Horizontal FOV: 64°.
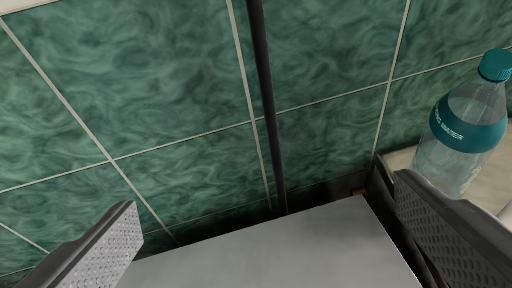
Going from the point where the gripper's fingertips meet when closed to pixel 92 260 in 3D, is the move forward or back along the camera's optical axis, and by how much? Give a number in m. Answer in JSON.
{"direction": "back", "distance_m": 0.052}

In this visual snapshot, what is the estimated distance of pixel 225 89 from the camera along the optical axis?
0.52m

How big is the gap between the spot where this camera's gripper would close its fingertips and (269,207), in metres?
0.65

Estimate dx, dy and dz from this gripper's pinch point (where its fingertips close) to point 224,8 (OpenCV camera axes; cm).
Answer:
(-3.7, -17.4, 22.0)

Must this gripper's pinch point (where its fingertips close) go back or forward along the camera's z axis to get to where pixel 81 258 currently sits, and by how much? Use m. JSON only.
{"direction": "back", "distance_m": 0.058}

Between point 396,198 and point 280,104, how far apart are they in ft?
1.28

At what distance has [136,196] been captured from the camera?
2.210 feet

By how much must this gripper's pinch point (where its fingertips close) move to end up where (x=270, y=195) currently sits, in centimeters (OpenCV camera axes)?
(2.4, 6.9, 59.3)

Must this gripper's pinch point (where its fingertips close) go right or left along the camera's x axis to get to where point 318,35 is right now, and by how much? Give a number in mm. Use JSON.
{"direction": "right", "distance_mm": 71}

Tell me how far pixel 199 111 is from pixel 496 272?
1.525ft

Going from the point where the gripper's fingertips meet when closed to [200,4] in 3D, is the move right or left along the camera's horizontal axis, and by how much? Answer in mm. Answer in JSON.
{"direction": "left", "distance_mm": 61}

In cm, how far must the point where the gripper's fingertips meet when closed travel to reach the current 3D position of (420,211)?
7.5

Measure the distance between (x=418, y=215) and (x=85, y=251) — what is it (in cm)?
13.3

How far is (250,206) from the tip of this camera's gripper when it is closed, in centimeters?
61.6

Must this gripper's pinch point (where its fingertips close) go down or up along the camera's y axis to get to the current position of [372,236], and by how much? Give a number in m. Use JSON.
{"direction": "down", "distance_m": 0.110}

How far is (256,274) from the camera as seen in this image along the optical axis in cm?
61.4

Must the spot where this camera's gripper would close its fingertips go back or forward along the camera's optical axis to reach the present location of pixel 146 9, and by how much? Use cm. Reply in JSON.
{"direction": "forward", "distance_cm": 19.7}

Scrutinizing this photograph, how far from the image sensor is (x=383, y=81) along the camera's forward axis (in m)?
0.60

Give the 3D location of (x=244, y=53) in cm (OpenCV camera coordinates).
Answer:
(-1.4, -10.7, 48.3)

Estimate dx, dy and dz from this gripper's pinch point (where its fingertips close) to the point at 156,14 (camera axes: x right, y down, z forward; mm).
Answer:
(-105, -163, 204)
